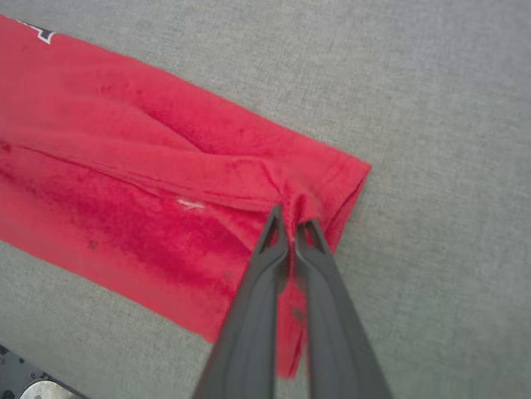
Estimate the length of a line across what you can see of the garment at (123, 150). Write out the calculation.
Actual size ≈ 14.0 cm
Edge pixels: (70, 270), (160, 70)
Apparent size = sqrt((160 - 70)^2 + (270 - 70)^2) = 219 px
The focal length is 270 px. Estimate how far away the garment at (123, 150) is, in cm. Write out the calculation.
Distance from the camera = focal length * actual size / apparent size = 270 * 14.0 / 219 = 17.3 cm
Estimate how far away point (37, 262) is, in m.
0.169
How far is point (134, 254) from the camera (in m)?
0.159
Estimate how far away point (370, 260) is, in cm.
14.6
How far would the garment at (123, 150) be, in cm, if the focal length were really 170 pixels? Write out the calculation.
Distance from the camera = focal length * actual size / apparent size = 170 * 14.0 / 219 = 10.9 cm
